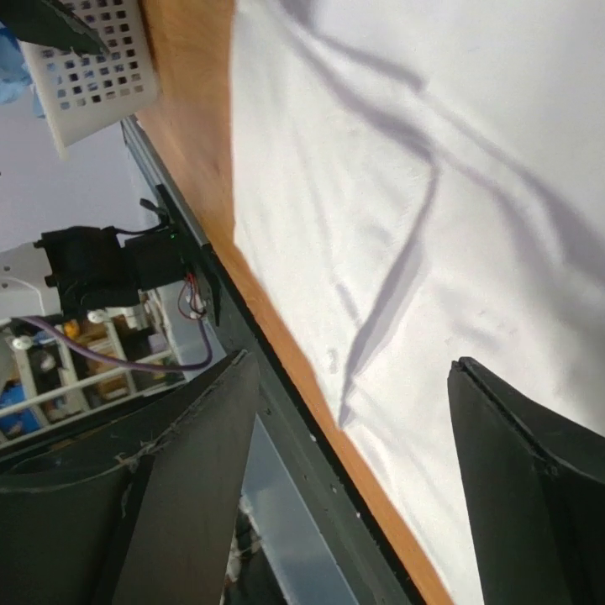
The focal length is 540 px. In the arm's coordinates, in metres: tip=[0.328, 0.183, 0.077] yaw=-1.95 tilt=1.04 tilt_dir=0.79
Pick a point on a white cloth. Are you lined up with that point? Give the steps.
White cloth: pixel (566, 187)
Where the gripper would land if lowered straight down: (513, 299)
Offset right in the picture ≈ 0.013 m
Offset up in the picture ≈ 0.042 m
Picture right, in the arm's axes = (cos(yaw), sin(yaw)) = (cos(-1.95), sin(-1.95)) = (-0.370, -0.929)
Picture up, in the arm's axes = (-sin(yaw), cos(yaw)) = (0.929, -0.370)
Move = offset right * picture right + offset up * picture up = 0.013 * (-0.370, -0.929) + 0.042 * (0.929, -0.370) = (0.034, -0.028) m
Target = tip + move = (0.328, 0.183) + (0.034, -0.028) = (0.362, 0.155) m
Length of the move = sqrt(0.034^2 + (-0.028)^2) = 0.044 m
Lined up (within 0.02 m)? 0.044 >= 0.02, so no
